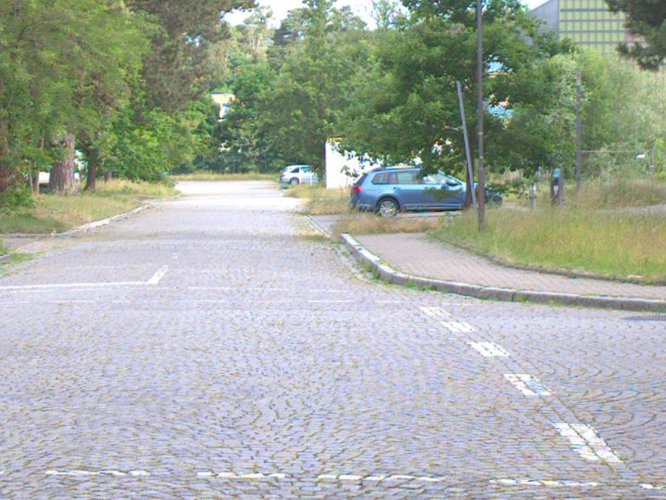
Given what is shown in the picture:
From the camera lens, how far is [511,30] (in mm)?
52942

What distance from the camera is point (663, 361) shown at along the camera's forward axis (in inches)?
745

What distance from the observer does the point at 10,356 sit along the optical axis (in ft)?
64.3

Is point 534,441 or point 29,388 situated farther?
point 29,388

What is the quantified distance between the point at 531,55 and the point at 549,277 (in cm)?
2101

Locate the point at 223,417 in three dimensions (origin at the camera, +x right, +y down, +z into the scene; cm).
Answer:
(-64, 96, 1482)

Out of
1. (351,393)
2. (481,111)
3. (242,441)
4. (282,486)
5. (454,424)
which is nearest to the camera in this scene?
(282,486)

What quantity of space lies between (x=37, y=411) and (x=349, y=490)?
12.7 ft

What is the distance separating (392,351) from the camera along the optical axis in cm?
1988

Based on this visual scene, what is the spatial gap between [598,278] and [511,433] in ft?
60.3

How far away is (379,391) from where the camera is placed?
1655 cm

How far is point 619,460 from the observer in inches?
525

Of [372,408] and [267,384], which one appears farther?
[267,384]

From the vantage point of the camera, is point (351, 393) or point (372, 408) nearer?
point (372, 408)

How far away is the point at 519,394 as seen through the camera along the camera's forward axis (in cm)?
1641

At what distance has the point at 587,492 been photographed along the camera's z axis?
12134 mm

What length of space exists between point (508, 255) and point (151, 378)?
20.1 m

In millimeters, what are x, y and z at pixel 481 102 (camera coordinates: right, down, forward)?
(3069, -3027, 53230)

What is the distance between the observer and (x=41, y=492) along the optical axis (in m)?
11.7

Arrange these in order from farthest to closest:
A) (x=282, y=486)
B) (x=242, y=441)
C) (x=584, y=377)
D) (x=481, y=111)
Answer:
1. (x=481, y=111)
2. (x=584, y=377)
3. (x=242, y=441)
4. (x=282, y=486)

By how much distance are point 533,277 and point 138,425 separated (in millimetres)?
18932

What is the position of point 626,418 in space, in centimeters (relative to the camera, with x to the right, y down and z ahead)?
(172, 98, 1503)

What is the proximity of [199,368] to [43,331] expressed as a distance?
4.47 m
